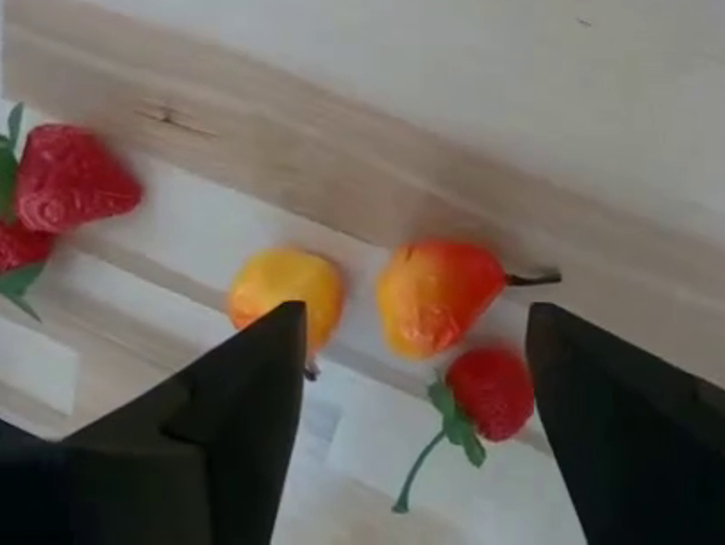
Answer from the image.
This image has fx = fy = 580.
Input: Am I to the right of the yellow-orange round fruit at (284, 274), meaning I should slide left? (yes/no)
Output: Yes
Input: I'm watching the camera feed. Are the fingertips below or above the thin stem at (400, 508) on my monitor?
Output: Above
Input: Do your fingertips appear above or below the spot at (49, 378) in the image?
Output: Above
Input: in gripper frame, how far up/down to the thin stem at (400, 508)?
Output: Down by 0.108 metres
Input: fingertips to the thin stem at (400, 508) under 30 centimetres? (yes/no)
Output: Yes
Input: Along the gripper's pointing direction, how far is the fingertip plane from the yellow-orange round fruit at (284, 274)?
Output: 0.052 metres
